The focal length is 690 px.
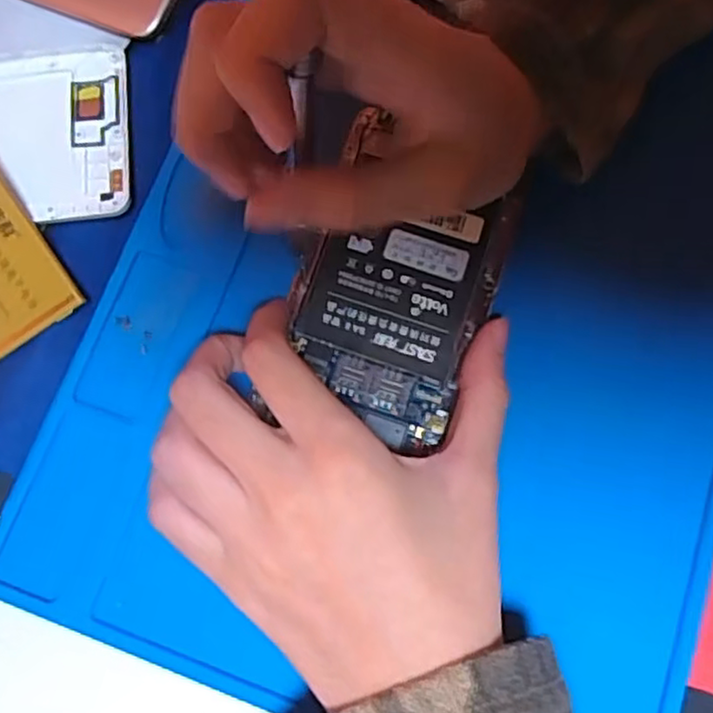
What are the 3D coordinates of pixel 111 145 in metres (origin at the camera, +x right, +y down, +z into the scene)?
(-0.093, -0.080, 0.255)

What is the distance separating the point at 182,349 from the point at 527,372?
125 millimetres

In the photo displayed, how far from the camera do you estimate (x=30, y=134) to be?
256mm

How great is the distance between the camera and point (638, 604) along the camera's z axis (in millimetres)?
236

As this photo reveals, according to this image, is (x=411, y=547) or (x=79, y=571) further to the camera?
(x=79, y=571)

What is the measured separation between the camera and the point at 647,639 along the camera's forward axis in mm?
232

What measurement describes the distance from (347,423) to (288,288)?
0.231 ft

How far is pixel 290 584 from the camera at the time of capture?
0.199 metres

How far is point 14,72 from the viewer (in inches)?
10.31

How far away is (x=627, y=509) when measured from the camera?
24.1 cm

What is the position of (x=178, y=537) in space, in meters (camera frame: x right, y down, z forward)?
(-0.053, 0.054, 0.209)

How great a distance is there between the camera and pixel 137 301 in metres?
0.253

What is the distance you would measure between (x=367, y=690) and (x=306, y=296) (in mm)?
127

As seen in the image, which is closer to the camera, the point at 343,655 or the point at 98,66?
the point at 343,655

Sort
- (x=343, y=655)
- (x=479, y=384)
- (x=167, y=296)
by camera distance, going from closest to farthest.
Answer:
(x=343, y=655)
(x=479, y=384)
(x=167, y=296)

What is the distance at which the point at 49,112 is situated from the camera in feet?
0.843

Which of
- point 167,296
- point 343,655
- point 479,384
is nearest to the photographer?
point 343,655

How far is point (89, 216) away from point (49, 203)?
0.016 m

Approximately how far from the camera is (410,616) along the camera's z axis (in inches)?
7.61

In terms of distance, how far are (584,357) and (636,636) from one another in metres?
0.094

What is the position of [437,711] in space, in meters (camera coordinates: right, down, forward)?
(0.021, 0.092, 0.186)

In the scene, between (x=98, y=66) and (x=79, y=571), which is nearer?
(x=79, y=571)
